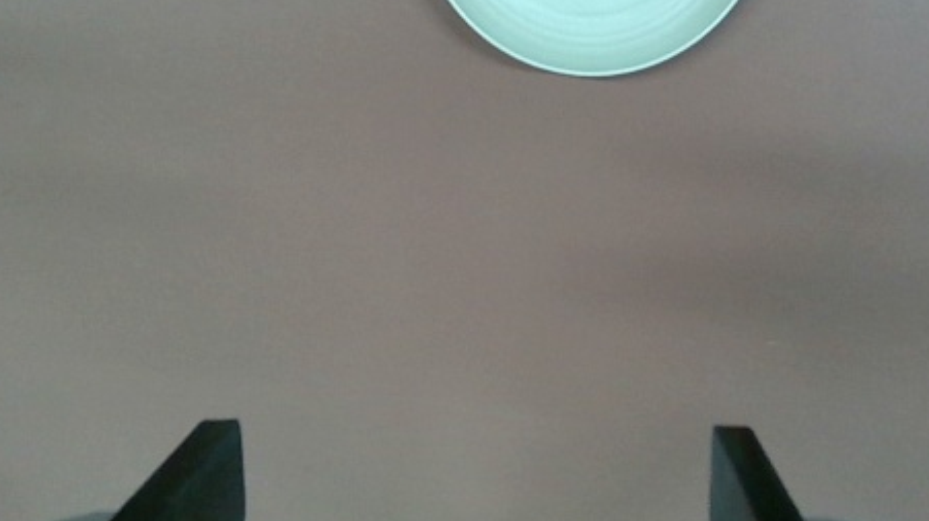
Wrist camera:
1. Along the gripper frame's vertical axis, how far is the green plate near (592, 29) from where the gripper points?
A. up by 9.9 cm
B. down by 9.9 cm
A.
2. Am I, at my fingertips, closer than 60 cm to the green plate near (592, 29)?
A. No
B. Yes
B.
